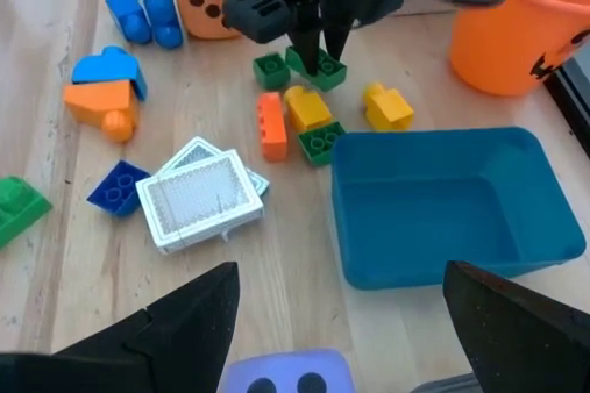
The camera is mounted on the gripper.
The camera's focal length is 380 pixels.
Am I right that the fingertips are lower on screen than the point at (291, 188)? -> yes
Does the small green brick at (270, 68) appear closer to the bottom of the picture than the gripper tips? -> no
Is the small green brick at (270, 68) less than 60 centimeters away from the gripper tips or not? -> yes
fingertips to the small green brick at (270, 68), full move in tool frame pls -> left 4.8 centimeters / up 5.9 centimeters / forward 34.8 centimeters
